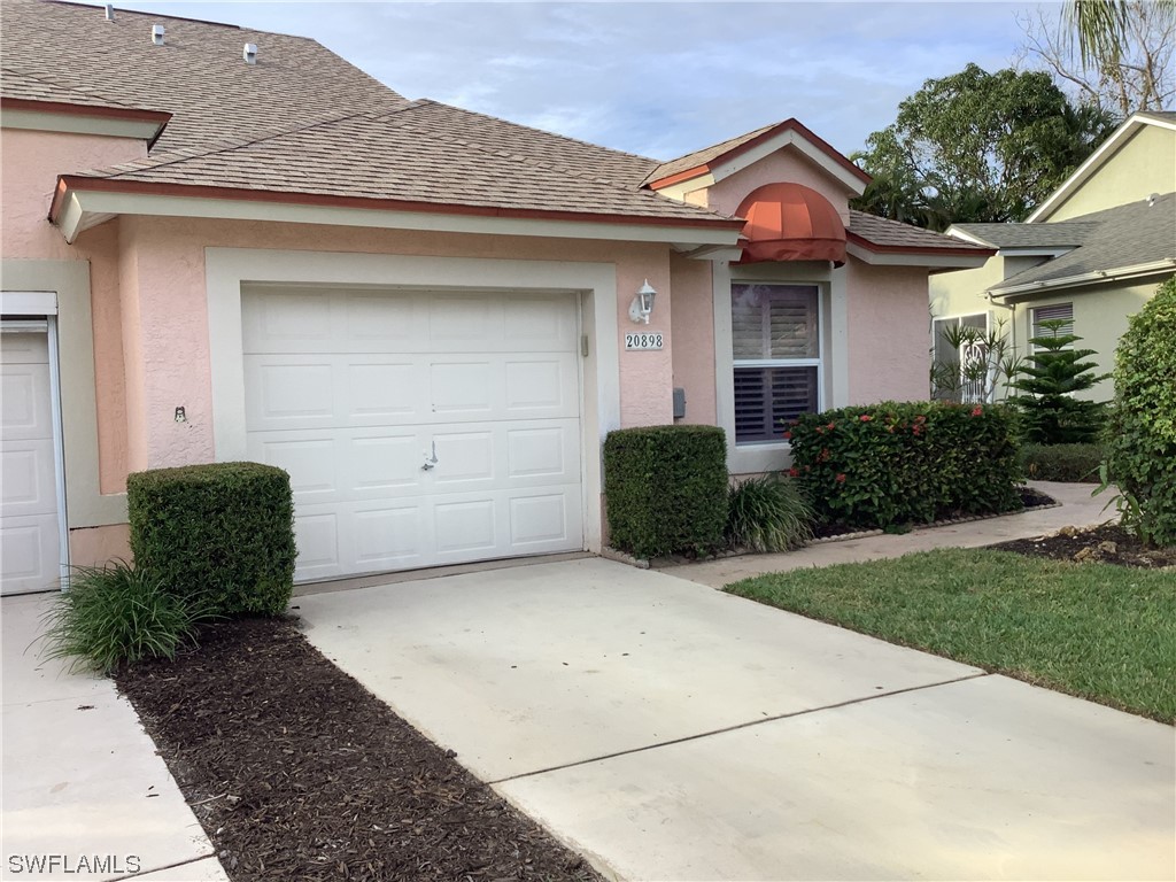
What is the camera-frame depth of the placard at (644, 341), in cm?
848.6
